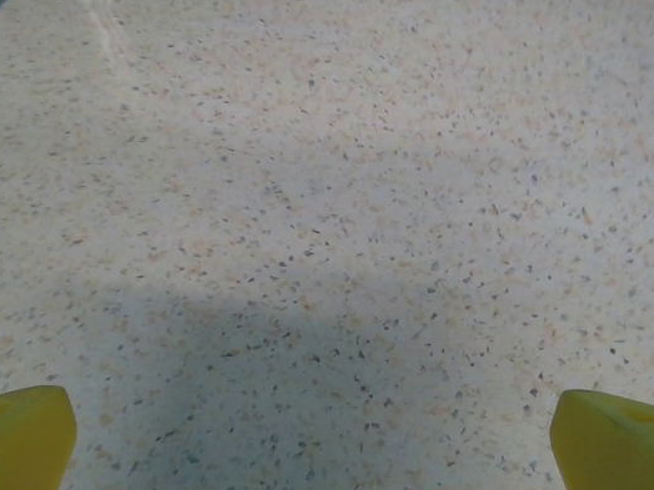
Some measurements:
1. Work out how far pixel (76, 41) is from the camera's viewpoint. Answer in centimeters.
29.2 centimeters.
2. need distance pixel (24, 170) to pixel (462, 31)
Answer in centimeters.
25.8 centimeters.
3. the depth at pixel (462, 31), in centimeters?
29.4 centimeters.
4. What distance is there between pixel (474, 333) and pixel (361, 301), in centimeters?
4.6 centimeters.
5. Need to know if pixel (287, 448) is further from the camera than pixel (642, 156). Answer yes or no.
No.
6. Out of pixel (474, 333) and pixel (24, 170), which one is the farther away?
Pixel (24, 170).
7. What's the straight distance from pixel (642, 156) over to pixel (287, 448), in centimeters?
21.5 centimeters.
